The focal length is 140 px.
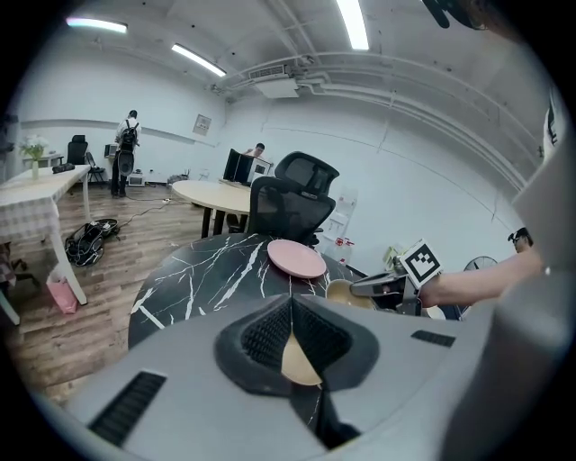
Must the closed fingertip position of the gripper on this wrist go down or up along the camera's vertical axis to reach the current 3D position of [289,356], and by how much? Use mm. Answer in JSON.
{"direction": "down", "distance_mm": 178}

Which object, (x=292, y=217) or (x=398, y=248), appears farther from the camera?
(x=398, y=248)

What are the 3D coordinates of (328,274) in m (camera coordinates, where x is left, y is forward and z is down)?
(-0.171, 0.548, 0.186)

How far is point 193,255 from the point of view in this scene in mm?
364

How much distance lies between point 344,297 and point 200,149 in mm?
4779

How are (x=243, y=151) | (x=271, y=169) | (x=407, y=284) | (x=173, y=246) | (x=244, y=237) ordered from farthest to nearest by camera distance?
(x=243, y=151), (x=271, y=169), (x=173, y=246), (x=244, y=237), (x=407, y=284)

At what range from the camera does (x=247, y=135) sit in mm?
2948

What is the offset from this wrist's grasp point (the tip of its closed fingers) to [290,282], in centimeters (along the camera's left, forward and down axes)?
(0.2, 31.1, 11.4)

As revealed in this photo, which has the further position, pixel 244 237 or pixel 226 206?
pixel 226 206

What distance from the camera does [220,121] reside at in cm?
323.0

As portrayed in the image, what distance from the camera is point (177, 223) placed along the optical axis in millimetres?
1698

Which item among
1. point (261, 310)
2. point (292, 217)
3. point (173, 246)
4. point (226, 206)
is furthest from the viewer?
point (173, 246)

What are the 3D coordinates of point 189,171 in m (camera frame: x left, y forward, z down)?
(2.940, 3.338, -1.749)

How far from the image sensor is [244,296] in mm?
308

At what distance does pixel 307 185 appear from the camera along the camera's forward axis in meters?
0.635

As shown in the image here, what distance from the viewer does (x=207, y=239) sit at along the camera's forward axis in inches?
18.47

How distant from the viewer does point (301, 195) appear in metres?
0.646

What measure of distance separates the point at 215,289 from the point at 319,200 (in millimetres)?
608

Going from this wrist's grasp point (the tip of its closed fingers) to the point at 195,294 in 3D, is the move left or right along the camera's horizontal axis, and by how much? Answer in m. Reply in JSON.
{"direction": "left", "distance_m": 0.216}

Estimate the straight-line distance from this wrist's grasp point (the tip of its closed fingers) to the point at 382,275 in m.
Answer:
0.275

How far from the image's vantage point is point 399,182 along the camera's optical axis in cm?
170.4

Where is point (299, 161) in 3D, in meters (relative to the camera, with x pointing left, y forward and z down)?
(-0.050, 0.582, -0.314)

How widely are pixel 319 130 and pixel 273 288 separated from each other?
9.124 ft

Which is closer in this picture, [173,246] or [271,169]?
[173,246]

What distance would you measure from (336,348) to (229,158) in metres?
2.177

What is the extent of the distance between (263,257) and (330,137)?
252.3 centimetres

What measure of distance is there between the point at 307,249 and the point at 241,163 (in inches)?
78.60
